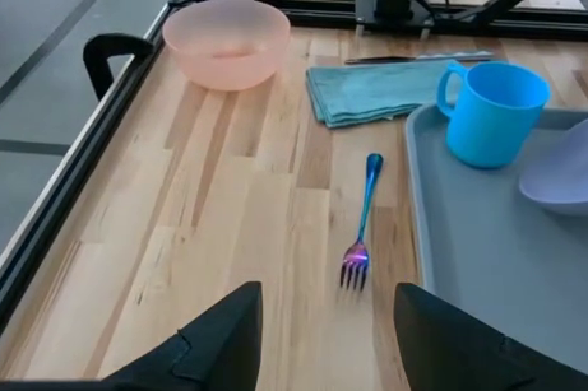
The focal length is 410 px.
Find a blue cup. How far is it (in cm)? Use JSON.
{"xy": [494, 113], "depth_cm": 42.6}
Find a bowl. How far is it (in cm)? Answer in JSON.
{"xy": [225, 33], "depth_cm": 66.3}
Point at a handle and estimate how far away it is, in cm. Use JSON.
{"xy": [457, 69], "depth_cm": 46.8}
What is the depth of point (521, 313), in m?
0.365
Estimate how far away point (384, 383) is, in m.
0.329
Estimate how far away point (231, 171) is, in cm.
47.9
